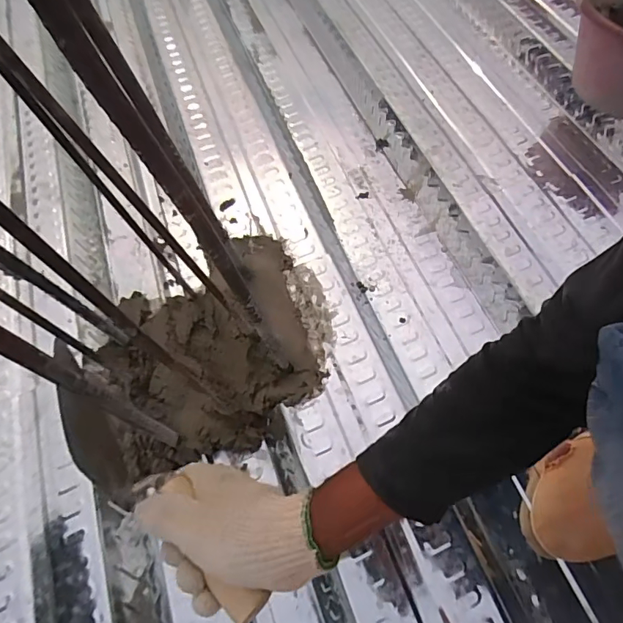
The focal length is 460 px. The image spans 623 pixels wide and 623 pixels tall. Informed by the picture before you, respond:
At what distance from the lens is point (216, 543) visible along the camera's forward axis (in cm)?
36.0

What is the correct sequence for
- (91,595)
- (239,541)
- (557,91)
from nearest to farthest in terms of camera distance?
(239,541) → (91,595) → (557,91)

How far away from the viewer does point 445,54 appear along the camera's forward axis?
2.760 ft

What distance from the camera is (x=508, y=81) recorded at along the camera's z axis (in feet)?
2.626

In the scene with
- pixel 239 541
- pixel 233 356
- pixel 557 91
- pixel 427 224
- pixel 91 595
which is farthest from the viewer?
pixel 557 91

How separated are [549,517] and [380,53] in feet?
2.531

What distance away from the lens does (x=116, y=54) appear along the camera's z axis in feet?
1.118

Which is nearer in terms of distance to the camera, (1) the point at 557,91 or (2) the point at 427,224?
(2) the point at 427,224

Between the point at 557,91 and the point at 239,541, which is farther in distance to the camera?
the point at 557,91

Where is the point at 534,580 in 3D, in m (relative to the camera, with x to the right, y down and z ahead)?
(0.238, 0.283, 0.481)

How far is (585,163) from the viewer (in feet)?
2.269

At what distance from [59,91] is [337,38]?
20.77 inches

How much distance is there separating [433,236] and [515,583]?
17.39 inches

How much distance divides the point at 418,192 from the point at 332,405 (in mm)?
365

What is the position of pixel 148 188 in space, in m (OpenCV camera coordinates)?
(-0.256, -0.201, 0.765)

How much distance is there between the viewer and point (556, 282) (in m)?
0.567

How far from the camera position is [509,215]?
623mm

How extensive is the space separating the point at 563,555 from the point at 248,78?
34.01 inches

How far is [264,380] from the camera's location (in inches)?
22.29

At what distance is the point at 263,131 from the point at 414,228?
0.976 ft

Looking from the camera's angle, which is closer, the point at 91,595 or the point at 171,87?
the point at 91,595

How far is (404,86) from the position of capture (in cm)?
73.6

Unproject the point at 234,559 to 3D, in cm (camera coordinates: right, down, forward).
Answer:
(-5.1, 17.4, 35.5)
